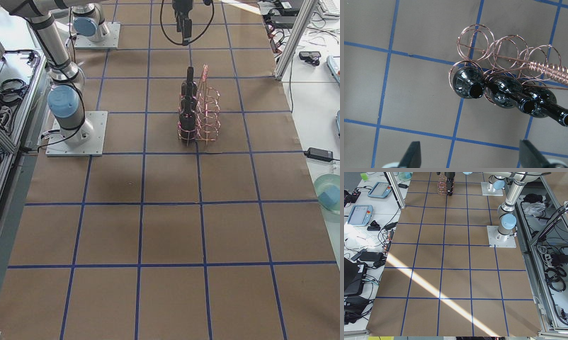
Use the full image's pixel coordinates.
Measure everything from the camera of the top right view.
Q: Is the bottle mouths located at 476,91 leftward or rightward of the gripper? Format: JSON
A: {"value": "right"}
